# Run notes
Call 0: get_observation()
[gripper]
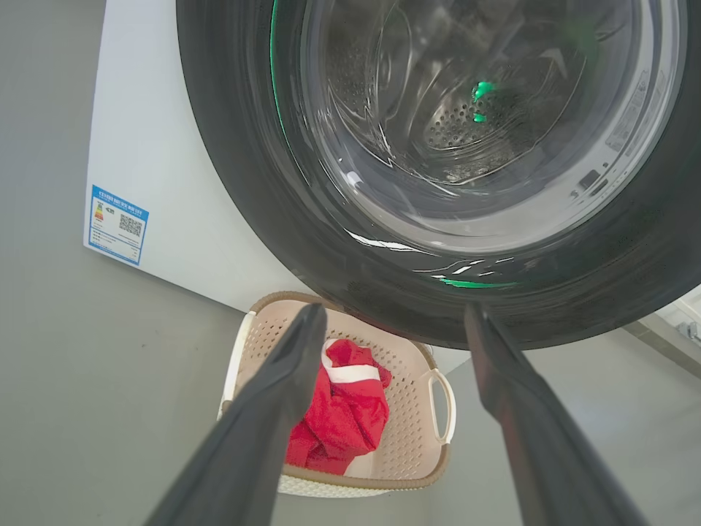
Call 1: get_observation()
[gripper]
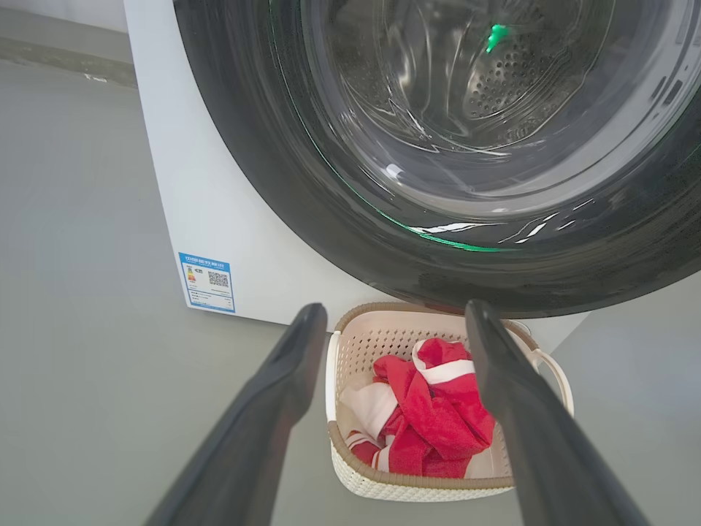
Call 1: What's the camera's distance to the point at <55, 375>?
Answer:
approximately 49.5 cm
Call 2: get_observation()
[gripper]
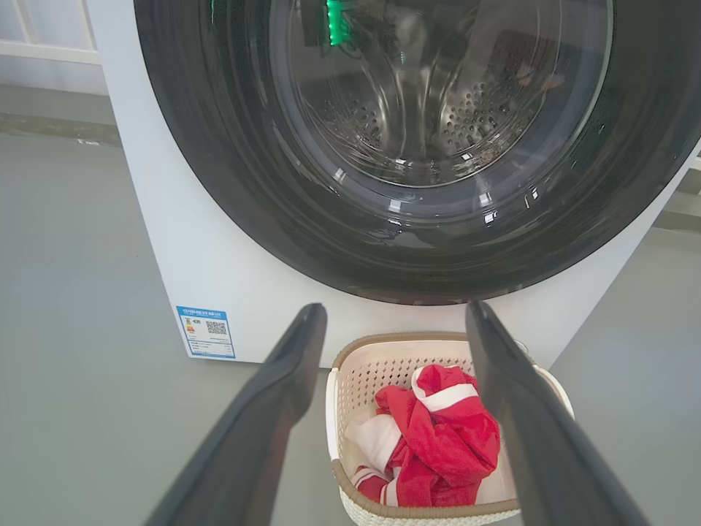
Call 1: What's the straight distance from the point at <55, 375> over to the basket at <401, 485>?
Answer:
approximately 46.3 cm
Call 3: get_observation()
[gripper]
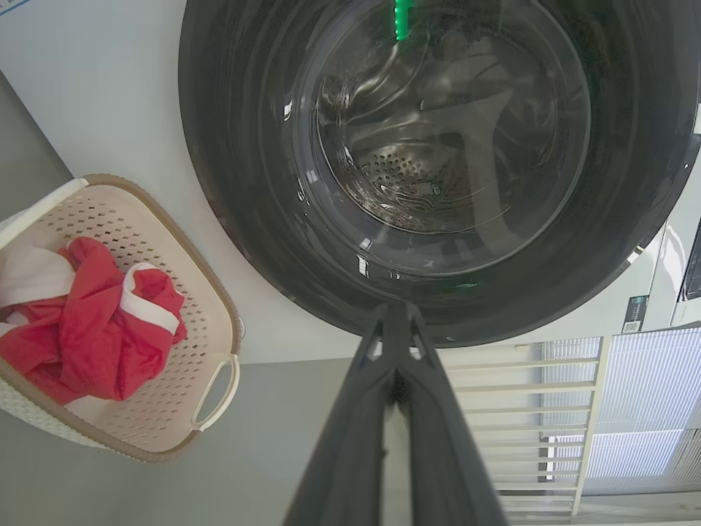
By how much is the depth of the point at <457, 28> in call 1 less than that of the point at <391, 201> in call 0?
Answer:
10.2 cm
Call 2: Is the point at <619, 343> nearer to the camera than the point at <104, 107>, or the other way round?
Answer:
the point at <619, 343>
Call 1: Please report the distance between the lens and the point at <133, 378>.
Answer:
approximately 50.5 cm
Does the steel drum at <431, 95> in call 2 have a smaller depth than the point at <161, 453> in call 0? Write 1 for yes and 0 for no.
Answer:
1
